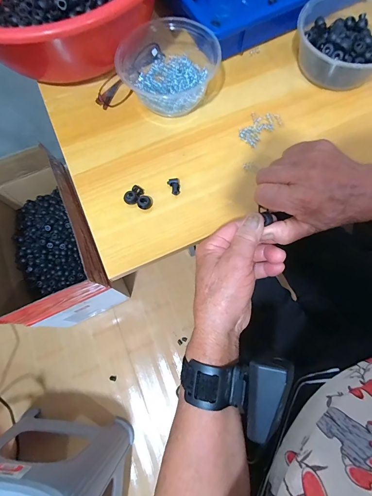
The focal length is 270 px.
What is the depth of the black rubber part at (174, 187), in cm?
35.8
